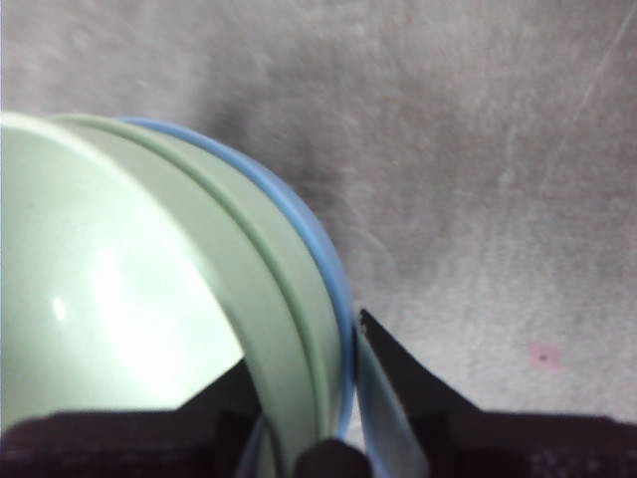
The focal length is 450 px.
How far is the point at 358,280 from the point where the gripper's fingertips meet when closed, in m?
0.060

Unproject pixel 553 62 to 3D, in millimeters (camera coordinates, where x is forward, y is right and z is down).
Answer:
(169, 85, -66)

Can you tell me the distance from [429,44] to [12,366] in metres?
0.197

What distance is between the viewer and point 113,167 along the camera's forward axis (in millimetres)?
81

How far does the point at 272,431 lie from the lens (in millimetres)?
80

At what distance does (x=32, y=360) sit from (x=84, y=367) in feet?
0.055

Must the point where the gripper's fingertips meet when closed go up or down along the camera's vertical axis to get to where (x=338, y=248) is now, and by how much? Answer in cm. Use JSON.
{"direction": "up", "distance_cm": 2.1}

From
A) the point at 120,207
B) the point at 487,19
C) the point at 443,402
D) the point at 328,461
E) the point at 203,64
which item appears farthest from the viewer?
the point at 203,64

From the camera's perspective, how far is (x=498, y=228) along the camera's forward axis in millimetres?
175

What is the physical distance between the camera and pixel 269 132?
20.5 cm

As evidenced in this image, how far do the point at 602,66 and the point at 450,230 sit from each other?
0.080 meters

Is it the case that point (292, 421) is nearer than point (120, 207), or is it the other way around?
point (292, 421)

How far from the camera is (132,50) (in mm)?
231

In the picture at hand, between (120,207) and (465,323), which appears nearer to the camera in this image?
(120,207)

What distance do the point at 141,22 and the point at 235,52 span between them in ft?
0.193

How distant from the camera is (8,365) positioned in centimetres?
15.4

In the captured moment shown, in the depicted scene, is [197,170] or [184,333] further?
[184,333]

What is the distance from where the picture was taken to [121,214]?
153 mm

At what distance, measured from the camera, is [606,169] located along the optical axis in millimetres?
163

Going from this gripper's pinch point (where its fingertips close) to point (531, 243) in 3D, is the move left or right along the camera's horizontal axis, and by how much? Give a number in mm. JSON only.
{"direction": "right", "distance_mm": 78}

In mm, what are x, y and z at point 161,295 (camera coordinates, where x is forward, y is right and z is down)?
(165, -60, 21)

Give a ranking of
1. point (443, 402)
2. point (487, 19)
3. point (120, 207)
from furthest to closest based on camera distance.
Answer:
point (487, 19), point (120, 207), point (443, 402)

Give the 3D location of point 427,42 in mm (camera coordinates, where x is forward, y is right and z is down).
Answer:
(184, 41, -80)

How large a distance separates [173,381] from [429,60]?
0.160m

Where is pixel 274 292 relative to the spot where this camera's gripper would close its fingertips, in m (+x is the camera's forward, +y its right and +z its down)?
(-0.042, -0.011, -0.015)

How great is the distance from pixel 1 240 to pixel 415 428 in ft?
0.474

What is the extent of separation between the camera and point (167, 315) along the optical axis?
16.5 cm
